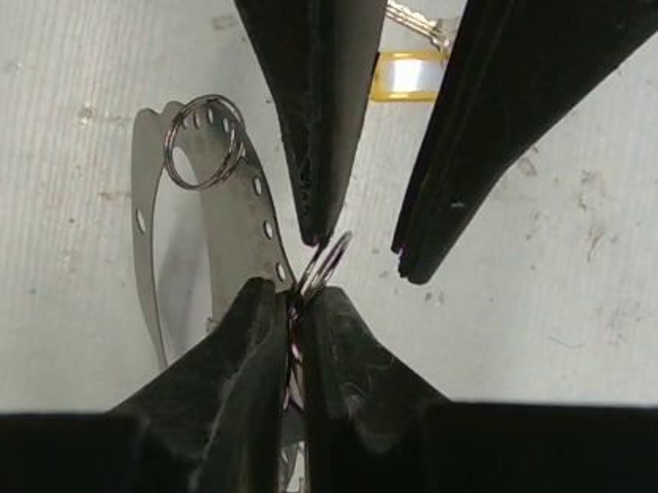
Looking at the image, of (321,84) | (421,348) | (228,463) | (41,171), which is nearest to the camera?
(228,463)

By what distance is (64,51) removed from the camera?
29.1 cm

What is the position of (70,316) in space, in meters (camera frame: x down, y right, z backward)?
(0.030, -0.111, -0.292)

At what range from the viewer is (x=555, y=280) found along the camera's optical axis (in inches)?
12.78

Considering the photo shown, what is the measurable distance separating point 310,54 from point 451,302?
0.797 feet

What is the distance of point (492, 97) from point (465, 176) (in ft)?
0.052

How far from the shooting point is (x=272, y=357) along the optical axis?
4.41 inches

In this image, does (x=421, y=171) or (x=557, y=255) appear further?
(x=557, y=255)

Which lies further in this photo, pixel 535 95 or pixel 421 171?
pixel 421 171

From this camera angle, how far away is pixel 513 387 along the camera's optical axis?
322 mm

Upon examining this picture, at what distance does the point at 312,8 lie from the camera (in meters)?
0.081

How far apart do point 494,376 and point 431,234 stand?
8.88 inches

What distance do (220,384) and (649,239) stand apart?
29.5 cm

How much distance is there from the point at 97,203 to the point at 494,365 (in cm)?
19.3

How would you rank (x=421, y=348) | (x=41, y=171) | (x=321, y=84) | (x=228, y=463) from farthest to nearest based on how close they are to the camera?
(x=421, y=348) > (x=41, y=171) > (x=321, y=84) > (x=228, y=463)

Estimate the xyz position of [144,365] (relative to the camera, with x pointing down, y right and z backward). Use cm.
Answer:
(5.1, -8.0, -29.7)

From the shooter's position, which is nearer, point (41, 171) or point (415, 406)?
point (415, 406)

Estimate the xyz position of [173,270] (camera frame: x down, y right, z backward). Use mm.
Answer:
(11, -68, -299)

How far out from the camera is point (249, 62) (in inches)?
11.92

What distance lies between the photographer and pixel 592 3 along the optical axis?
6.9cm

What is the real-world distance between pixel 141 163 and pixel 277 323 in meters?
0.195

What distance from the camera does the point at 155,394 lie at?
85 mm

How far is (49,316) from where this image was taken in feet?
0.954
